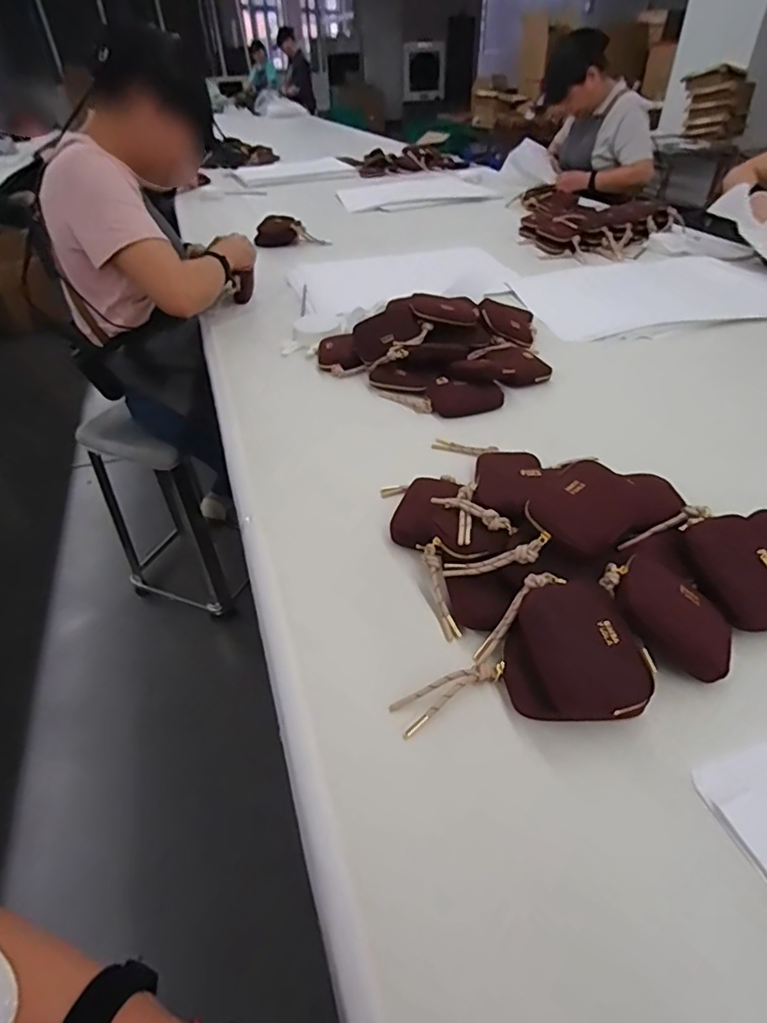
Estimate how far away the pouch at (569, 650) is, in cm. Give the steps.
Endpoints: (503, 669), (653, 669)
Physical size ≈ 13.1 cm
Size in pixels = 653 - 503 = 150 px
Focal length ≈ 530 px
Depth = focal length · physical size / size in pixels = 530 · 13.1 / 150 = 46.3 cm
